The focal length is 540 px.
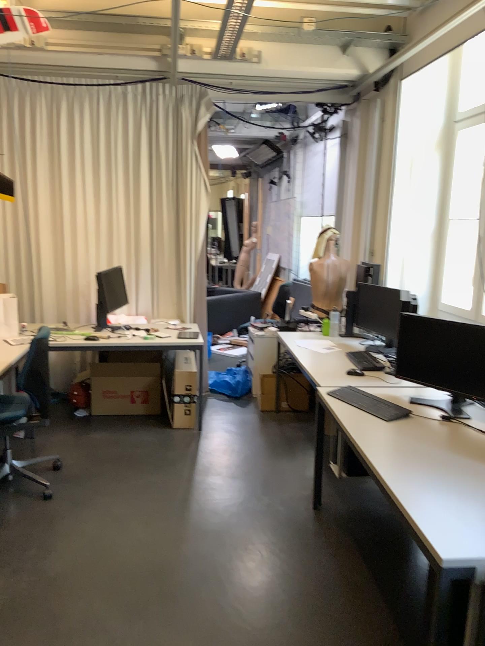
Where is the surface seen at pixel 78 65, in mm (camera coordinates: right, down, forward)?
(-1236, -1898, 4078)

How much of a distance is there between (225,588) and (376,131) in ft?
12.1

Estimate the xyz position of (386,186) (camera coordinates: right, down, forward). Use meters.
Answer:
(1.23, -1.09, 4.55)

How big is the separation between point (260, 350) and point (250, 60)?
7.83 ft

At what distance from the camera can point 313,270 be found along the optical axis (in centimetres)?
490

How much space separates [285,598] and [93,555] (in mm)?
965

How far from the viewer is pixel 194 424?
445cm

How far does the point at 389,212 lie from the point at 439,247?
1.75ft

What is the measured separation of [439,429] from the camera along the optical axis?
2453mm

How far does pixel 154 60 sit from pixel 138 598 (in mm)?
3662

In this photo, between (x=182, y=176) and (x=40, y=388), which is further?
(x=182, y=176)

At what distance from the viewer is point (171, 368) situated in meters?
4.55

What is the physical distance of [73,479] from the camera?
3.43 meters

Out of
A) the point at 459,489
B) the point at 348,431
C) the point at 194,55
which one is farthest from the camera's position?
the point at 194,55

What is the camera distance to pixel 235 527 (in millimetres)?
2939

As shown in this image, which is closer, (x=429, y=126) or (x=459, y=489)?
(x=459, y=489)

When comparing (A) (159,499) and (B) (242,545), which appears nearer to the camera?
(B) (242,545)

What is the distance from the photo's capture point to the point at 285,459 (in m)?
3.86

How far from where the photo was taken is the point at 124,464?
12.1ft

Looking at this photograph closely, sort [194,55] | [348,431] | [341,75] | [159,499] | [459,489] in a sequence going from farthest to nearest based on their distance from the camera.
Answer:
[341,75], [194,55], [159,499], [348,431], [459,489]

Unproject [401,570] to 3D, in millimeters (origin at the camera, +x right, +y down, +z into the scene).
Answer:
(759, 1207, 2551)

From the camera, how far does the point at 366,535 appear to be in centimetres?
290

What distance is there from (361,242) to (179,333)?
1.79 m
